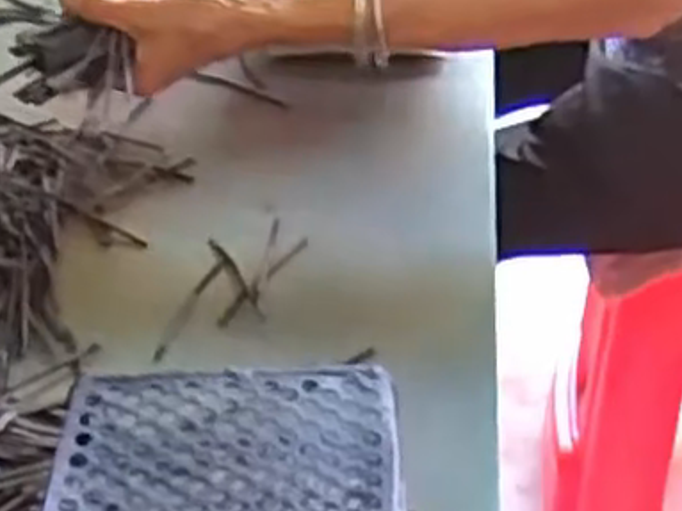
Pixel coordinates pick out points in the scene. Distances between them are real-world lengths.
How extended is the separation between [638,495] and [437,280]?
0.512 metres

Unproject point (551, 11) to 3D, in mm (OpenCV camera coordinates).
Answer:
(130, -153, 762)

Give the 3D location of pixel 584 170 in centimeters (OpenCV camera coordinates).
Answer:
(19.0, -6.9, 97.5)

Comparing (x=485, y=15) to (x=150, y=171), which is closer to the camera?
(x=485, y=15)

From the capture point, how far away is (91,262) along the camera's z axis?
0.776 m

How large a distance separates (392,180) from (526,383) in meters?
0.743

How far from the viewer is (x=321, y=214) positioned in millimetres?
870

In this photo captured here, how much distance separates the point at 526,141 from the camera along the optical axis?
3.288ft

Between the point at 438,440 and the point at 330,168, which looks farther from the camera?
the point at 330,168

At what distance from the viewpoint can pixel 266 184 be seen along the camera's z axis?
0.849 m

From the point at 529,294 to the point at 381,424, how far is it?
100.6 centimetres

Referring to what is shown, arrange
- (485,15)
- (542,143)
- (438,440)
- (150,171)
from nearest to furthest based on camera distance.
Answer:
1. (438,440)
2. (485,15)
3. (150,171)
4. (542,143)

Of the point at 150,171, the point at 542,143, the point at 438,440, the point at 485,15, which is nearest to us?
the point at 438,440

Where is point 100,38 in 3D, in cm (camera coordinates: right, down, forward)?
(-15.3, -13.8, 75.9)

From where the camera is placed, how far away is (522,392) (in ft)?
5.201

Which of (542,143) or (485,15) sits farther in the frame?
(542,143)

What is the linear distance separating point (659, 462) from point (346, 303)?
1.747 feet

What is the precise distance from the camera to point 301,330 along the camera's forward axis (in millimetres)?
723

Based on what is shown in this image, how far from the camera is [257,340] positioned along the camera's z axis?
2.329ft

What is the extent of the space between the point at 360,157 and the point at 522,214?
0.156m

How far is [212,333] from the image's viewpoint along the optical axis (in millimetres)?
715

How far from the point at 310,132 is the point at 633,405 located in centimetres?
43.4

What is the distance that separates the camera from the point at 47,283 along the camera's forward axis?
74.8 cm
